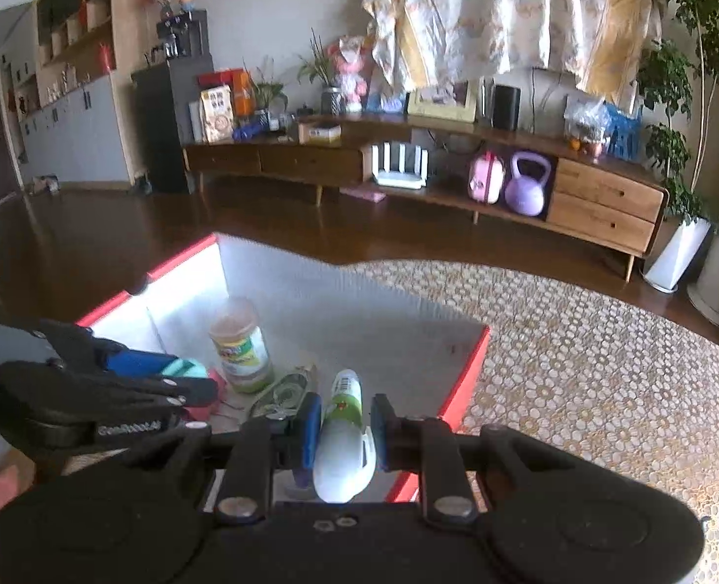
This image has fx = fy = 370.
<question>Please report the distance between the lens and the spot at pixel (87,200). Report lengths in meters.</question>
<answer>That's 2.440 m.</answer>
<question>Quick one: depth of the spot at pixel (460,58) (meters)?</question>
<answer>Around 1.382 m.</answer>
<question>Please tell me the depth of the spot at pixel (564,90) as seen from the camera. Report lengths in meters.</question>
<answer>It's 1.332 m away.</answer>
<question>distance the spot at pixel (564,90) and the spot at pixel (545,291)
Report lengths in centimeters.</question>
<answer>It comes to 147.1 cm.</answer>
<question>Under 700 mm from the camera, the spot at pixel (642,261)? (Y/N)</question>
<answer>N.</answer>
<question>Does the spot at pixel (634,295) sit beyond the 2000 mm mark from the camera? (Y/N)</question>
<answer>N.</answer>
